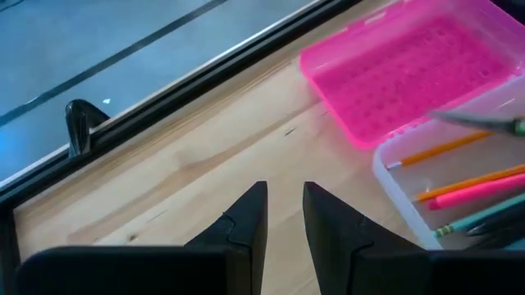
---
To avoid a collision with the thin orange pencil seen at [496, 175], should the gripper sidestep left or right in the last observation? Left
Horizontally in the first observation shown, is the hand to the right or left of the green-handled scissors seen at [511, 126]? Left
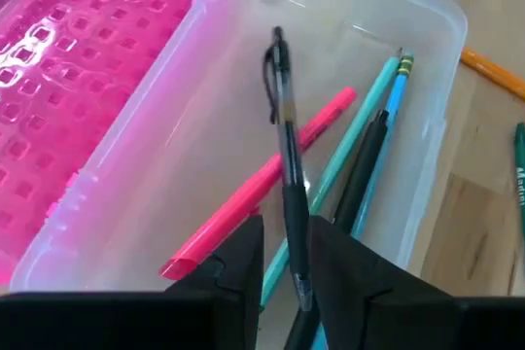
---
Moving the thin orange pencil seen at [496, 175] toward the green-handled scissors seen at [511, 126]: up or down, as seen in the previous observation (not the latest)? Up
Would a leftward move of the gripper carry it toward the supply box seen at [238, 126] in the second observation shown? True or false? True
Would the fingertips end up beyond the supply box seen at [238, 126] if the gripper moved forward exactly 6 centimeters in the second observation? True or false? False
